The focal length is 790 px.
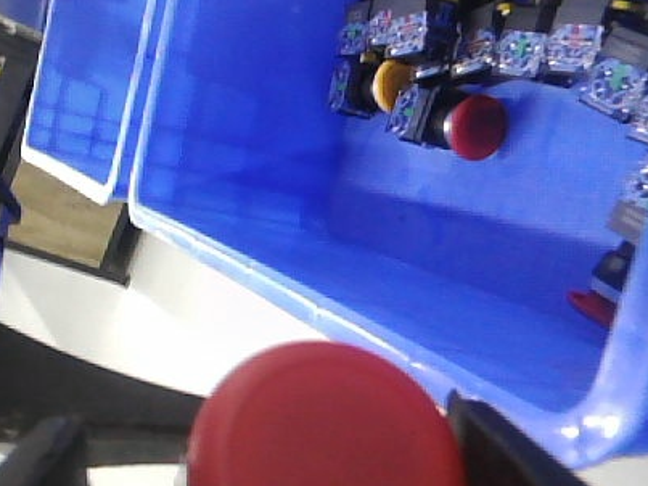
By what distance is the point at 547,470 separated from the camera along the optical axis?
0.307 feet

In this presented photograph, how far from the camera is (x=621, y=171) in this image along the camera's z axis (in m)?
0.41

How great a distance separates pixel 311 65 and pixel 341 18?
42 mm

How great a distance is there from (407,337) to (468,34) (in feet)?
0.85

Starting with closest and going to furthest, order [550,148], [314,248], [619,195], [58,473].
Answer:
[58,473]
[619,195]
[550,148]
[314,248]

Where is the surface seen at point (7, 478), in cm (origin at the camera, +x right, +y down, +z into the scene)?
(-3.7, 2.8, 9.0)

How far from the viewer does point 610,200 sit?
1.359 ft

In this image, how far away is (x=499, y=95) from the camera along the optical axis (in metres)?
0.49

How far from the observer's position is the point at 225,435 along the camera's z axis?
102 millimetres

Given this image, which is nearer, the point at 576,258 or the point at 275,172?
the point at 576,258

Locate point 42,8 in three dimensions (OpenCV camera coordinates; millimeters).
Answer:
(-343, -286, 946)

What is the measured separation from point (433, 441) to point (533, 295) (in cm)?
34.8

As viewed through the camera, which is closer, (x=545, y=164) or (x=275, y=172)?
(x=545, y=164)

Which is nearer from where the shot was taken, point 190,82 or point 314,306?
point 314,306

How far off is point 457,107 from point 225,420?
1.312 ft

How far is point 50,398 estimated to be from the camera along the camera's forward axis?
0.503 ft

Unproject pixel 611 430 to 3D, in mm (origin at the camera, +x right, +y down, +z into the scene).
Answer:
(71, 46, 204)

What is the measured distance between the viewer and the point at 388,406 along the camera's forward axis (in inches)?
4.28

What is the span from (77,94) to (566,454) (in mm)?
843

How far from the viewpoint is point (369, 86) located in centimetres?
56.1

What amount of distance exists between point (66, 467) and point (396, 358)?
18.8cm

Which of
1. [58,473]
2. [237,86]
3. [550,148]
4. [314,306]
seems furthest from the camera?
[237,86]

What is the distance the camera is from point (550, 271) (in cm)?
43.5
